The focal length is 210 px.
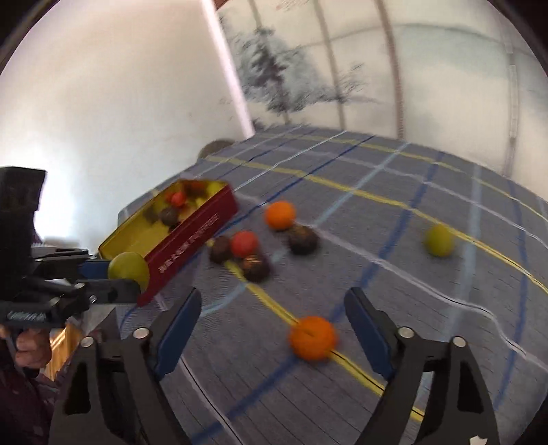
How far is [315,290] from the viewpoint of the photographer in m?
0.20

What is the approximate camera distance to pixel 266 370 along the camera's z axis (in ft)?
0.50

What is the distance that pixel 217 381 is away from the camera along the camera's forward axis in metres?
0.15

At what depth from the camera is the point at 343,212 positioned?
288 millimetres

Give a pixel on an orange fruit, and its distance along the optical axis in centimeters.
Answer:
(312, 337), 14.3 centimeters

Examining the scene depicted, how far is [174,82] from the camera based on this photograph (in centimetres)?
127.8

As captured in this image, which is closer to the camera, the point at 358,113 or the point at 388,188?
the point at 388,188

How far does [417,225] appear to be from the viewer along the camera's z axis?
0.23 m

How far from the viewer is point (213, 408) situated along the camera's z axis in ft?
0.42

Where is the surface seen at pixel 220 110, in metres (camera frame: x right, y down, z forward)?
(-0.475, -1.109, 1.645)

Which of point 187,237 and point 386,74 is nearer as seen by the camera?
point 187,237

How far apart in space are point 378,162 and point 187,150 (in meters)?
1.68

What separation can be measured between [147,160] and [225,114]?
80.9cm

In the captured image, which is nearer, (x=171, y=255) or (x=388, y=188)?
(x=171, y=255)

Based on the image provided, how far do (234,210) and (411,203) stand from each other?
28.6 centimetres

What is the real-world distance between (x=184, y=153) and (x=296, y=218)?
5.524ft

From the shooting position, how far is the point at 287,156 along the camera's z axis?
498 mm

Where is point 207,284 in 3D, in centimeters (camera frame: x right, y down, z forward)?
(-8.0, 6.4, 24.4)

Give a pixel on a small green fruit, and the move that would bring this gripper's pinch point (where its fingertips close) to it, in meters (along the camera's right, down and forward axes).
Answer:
(439, 240), offset (0.175, -0.028, 0.041)
